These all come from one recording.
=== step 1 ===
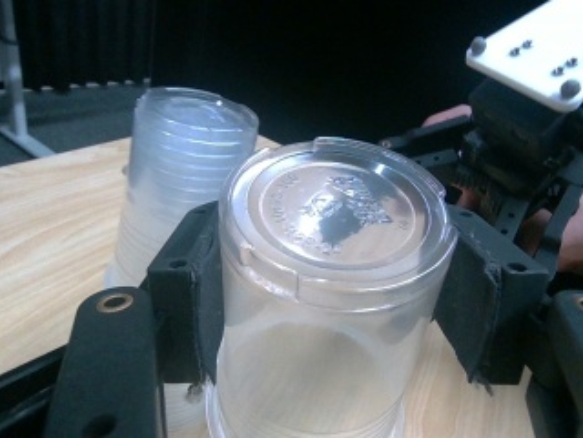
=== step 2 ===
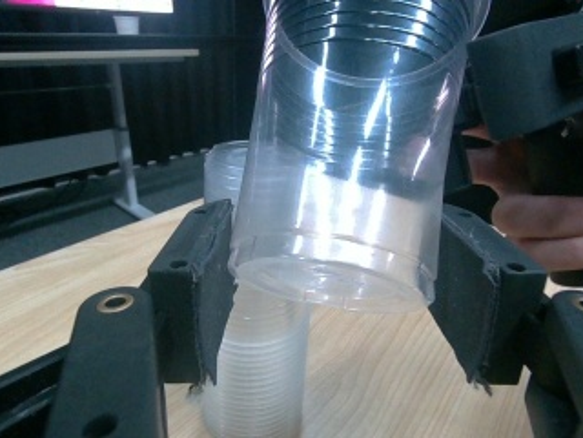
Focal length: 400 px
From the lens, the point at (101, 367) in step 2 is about 5 centimetres away.
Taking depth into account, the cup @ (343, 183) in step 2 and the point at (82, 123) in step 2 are 203 centimetres apart.
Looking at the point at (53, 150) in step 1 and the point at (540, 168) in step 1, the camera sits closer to the point at (540, 168) in step 1.
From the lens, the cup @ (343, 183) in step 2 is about 8 centimetres away.
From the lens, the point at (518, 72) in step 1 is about 17 centimetres away.
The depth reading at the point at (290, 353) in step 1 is 8 centimetres.
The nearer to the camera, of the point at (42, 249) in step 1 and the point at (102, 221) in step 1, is the point at (42, 249) in step 1.
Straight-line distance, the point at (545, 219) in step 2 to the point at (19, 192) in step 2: 225 centimetres.
